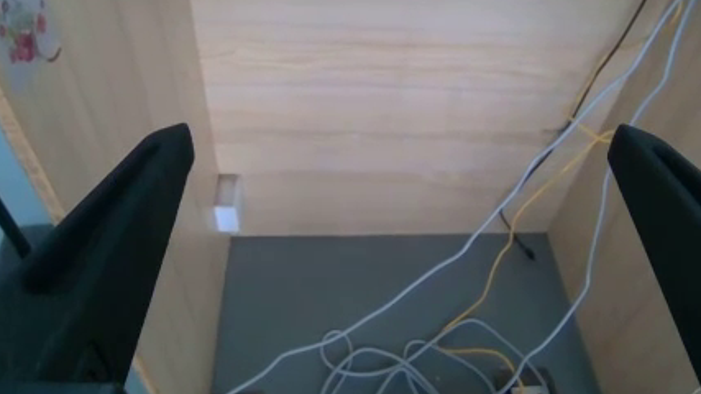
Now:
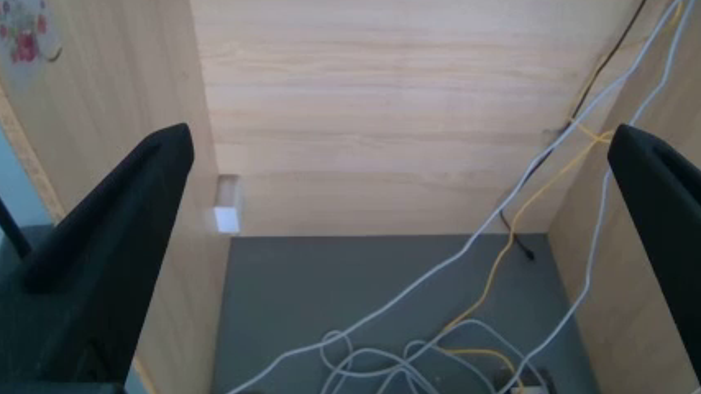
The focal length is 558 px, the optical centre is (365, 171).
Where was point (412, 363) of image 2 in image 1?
[412, 363]
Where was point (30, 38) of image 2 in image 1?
[29, 38]
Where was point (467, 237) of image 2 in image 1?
[467, 236]
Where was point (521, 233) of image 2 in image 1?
[521, 233]
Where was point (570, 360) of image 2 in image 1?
[570, 360]
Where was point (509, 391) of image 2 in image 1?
[509, 391]
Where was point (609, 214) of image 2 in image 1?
[610, 214]
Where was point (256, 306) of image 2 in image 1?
[256, 305]
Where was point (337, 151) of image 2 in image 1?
[337, 151]
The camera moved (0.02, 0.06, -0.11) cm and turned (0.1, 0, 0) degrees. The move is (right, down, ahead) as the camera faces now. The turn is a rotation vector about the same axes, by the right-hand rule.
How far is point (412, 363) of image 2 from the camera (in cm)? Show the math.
Same point in image 1: (412, 363)
Lens distortion: small
With the camera's turn undone = (412, 363) rotated by (-0.1, 0, 0) degrees = (412, 364)
Disparity in y = 364 - 363 = 1 px, too small to triangulate
Depth ≈ 103.4 cm
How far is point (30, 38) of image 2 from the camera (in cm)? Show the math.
Same point in image 1: (29, 38)
Lens distortion: small
With the camera's turn undone = (29, 38) rotated by (-0.1, 0, 0) degrees = (29, 39)
Disparity in x = 29 - 30 = -1 px, too small to triangulate
Depth ≈ 33.8 cm
